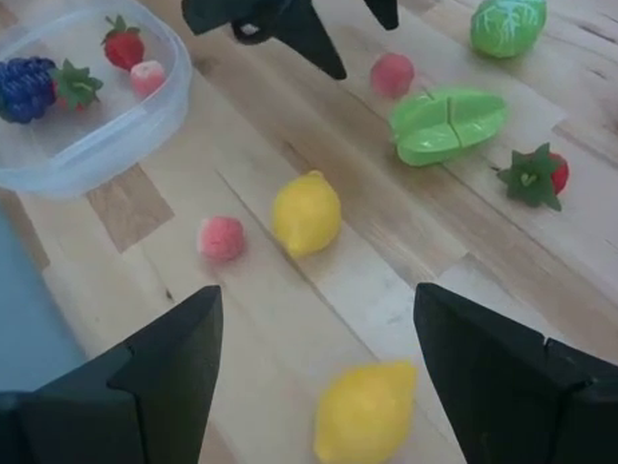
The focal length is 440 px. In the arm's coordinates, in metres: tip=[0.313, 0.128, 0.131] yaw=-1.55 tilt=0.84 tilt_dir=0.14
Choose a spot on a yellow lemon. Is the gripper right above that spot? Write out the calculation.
Yellow lemon: pixel (364, 412)
Where the gripper would land: (333, 380)
Gap right in the image ≈ 0.014 m
Gap up in the image ≈ -0.018 m
Image right, in the arm's axes = (cos(yaw), sin(yaw)) = (cos(-1.55), sin(-1.55)) = (0.021, -1.000)
Image up, in the arm's axes = (-sin(yaw), cos(yaw)) = (1.000, 0.021)
Move = gap right × image right + gap up × image up = 0.014 × (0.021, -1.000) + (-0.018) × (1.000, 0.021) = (-0.018, -0.014) m
Target = tip + move = (0.313, 0.128) + (-0.018, -0.014) = (0.295, 0.114) m
Length of the move = √((-0.018)² + (-0.014)²) = 0.023 m
Lined up (within 0.02 m)? 0.023 ≥ 0.02, so no
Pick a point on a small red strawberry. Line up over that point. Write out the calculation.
Small red strawberry: pixel (76, 84)
Where the gripper would land: (333, 380)
Gap right in the image ≈ -0.188 m
Gap up in the image ≈ 0.217 m
Image right, in the arm's axes = (cos(yaw), sin(yaw)) = (cos(-1.55), sin(-1.55)) = (0.021, -1.000)
Image up, in the arm's axes = (-sin(yaw), cos(yaw)) = (1.000, 0.021)
Move = gap right × image right + gap up × image up = -0.188 × (0.021, -1.000) + 0.217 × (1.000, 0.021) = (0.213, 0.193) m
Target = tip + move = (0.313, 0.128) + (0.213, 0.193) = (0.526, 0.321) m
Length of the move = √(0.213² + 0.193²) = 0.287 m
Lined up to begin with (within 0.02 m)? 0.287 ≥ 0.02, so no
